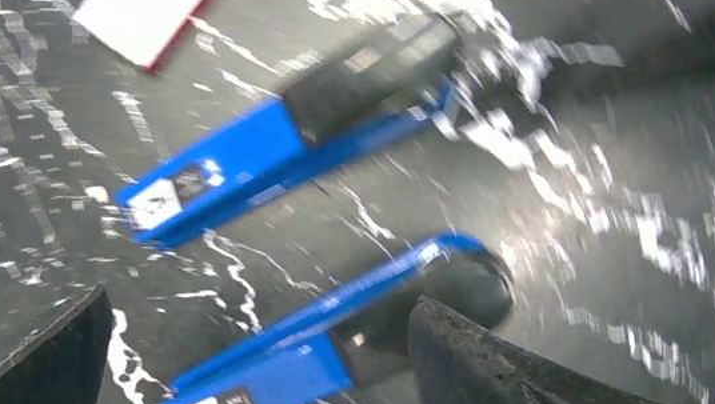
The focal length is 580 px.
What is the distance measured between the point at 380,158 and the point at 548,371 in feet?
0.566

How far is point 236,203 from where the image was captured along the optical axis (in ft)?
0.782

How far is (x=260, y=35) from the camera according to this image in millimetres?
261

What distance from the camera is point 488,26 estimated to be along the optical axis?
266 millimetres

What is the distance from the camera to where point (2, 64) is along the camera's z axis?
0.255 meters

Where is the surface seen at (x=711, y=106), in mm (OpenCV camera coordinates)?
(146, -40, 270)

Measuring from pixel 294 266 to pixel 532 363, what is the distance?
168mm

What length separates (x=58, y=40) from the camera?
256 mm

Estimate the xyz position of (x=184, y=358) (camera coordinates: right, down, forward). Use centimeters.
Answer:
(-8.0, 7.2, 25.5)

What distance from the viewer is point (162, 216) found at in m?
0.220

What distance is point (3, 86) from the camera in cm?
25.4

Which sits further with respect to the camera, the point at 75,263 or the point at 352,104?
the point at 75,263

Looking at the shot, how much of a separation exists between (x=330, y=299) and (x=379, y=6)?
0.431ft

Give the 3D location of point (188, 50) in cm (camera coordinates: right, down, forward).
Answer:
(-7.8, -7.0, 25.9)

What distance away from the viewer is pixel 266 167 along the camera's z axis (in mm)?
211

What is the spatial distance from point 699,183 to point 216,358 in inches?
8.65

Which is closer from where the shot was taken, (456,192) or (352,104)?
(352,104)

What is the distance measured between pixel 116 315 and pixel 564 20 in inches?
9.39

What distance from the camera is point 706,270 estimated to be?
0.877 ft

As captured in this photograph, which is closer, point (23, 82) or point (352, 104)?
point (352, 104)

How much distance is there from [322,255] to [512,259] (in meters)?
0.083
